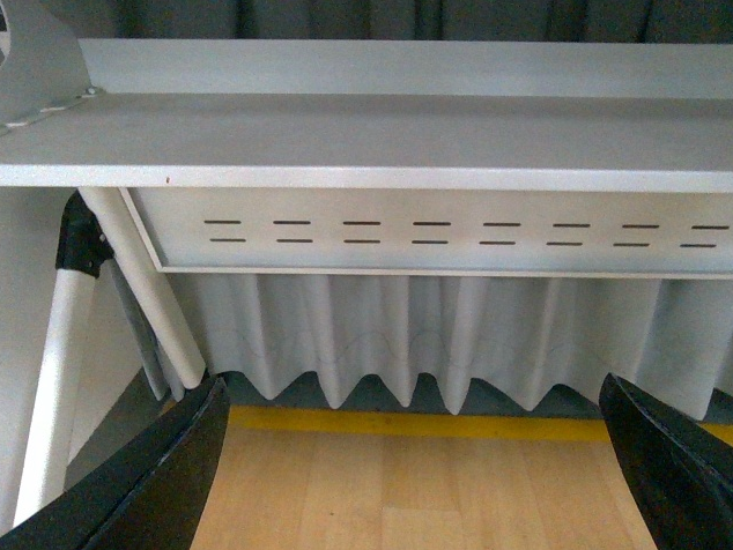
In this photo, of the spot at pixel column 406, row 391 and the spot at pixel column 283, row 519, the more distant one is the spot at pixel column 406, row 391.
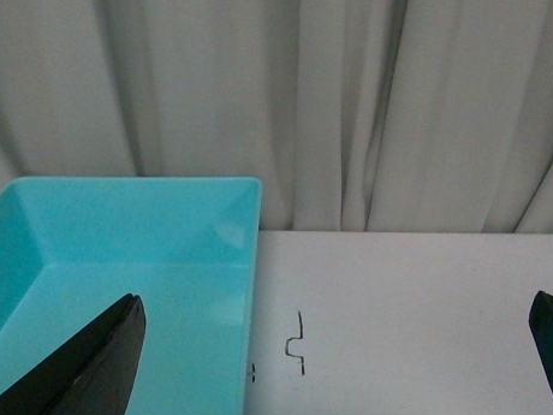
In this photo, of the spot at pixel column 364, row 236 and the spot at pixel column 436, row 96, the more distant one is the spot at pixel column 364, row 236.
